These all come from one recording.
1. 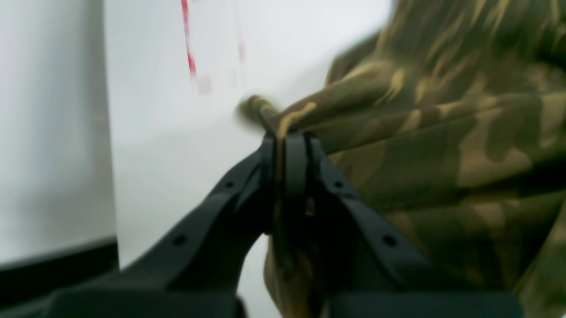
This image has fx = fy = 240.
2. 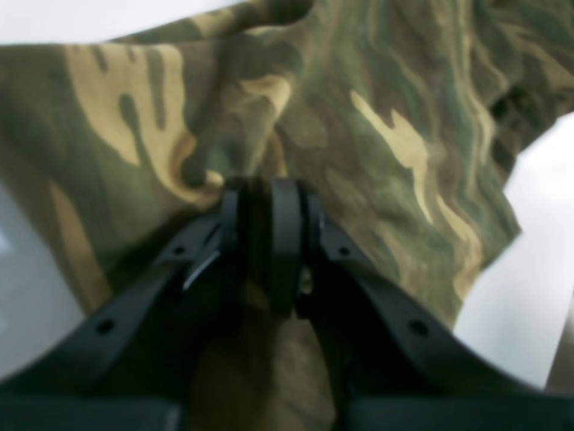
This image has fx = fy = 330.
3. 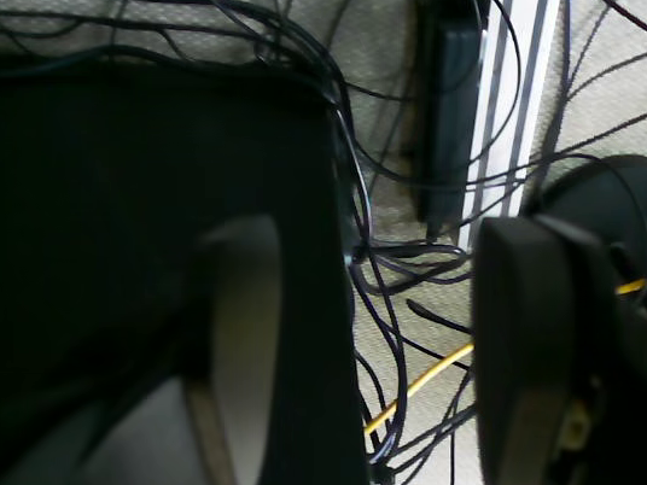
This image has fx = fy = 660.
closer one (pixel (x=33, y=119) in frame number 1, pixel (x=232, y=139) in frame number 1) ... pixel (x=232, y=139) in frame number 1
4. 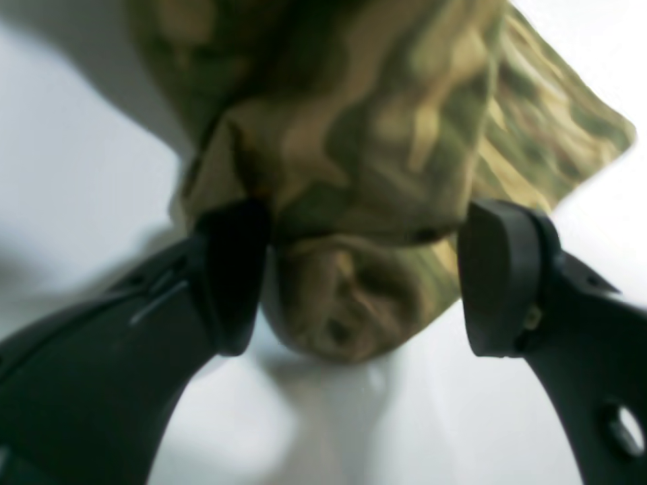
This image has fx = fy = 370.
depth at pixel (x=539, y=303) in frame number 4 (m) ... 0.07
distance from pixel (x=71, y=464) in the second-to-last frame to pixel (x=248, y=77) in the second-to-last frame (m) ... 0.53
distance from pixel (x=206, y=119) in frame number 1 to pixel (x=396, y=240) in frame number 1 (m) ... 0.30
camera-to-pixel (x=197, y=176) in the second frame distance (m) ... 0.10
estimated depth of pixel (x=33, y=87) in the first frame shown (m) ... 0.39
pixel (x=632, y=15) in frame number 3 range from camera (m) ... 0.60
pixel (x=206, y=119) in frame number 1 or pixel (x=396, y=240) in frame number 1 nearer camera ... pixel (x=396, y=240) in frame number 1
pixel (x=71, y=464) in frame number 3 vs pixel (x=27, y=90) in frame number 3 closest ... pixel (x=71, y=464) in frame number 3
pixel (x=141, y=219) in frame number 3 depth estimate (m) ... 0.38
